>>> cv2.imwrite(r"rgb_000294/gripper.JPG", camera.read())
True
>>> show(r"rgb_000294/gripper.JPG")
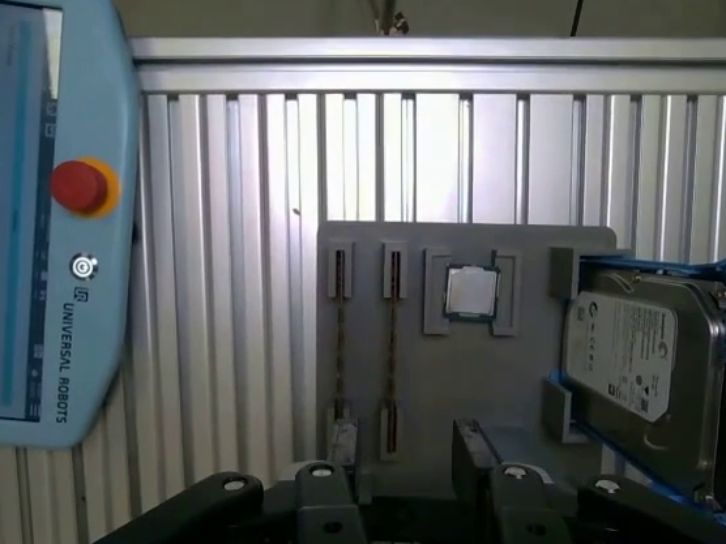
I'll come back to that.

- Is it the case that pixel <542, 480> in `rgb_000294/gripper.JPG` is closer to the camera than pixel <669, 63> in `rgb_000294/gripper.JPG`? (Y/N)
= Y
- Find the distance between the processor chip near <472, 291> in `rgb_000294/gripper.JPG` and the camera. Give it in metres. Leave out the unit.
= 0.345
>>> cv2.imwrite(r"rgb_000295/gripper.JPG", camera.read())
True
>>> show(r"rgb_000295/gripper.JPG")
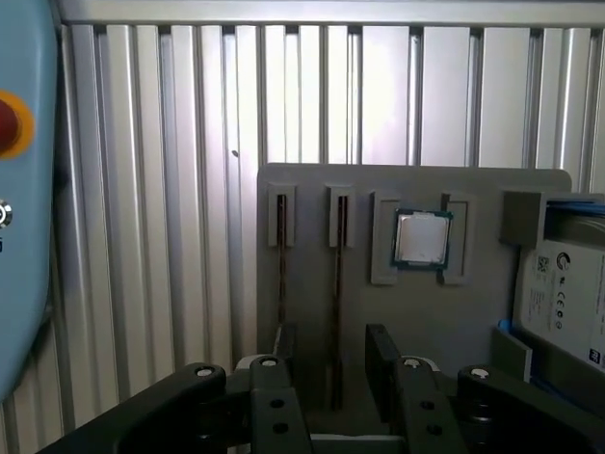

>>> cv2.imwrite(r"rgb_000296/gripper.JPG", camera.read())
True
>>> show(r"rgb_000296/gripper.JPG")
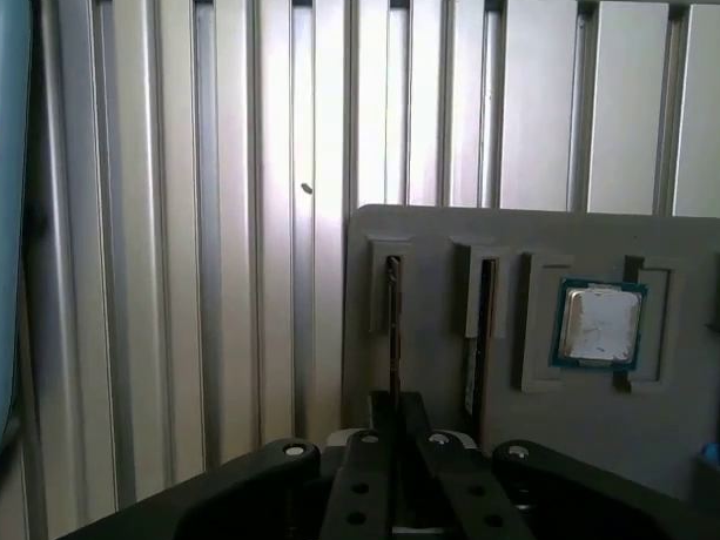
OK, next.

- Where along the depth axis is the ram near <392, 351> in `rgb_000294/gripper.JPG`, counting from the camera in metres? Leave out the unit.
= 0.353
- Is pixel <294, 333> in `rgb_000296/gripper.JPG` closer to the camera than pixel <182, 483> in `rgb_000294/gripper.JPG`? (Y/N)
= Y
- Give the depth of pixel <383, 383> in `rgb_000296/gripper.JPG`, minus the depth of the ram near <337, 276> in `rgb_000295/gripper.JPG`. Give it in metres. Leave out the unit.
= -0.046
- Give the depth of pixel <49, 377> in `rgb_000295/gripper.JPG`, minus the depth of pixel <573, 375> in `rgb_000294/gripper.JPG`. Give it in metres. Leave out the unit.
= -0.073
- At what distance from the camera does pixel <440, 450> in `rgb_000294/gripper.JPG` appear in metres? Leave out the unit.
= 0.362
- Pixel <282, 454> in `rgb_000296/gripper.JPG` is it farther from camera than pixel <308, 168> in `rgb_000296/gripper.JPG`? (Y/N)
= N
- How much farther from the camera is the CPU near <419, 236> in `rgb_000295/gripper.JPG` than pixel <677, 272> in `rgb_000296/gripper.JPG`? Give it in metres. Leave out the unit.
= 0.050
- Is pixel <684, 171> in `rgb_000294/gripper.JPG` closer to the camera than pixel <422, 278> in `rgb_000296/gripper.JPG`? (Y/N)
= N
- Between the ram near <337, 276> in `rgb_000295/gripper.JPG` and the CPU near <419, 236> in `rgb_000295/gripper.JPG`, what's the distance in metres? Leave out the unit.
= 0.057
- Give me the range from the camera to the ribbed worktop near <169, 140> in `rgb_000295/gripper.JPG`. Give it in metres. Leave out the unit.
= 0.247
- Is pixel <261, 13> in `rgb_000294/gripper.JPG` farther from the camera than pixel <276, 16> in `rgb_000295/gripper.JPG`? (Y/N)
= Y
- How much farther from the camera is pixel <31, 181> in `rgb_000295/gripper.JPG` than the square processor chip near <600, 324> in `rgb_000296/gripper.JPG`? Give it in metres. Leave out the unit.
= 0.029
